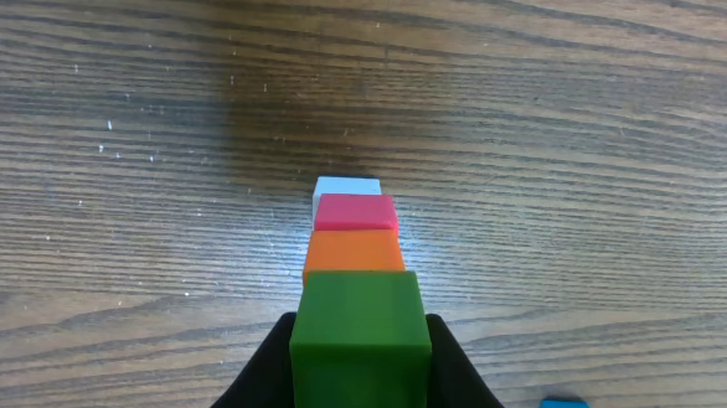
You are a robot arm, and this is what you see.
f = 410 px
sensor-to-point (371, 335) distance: 7.6 centimetres.
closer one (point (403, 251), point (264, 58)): Point (264, 58).
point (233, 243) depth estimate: 18.1 centimetres.
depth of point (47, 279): 18.5 centimetres.
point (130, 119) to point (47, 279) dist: 9.0 centimetres.
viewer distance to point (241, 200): 17.5 centimetres.
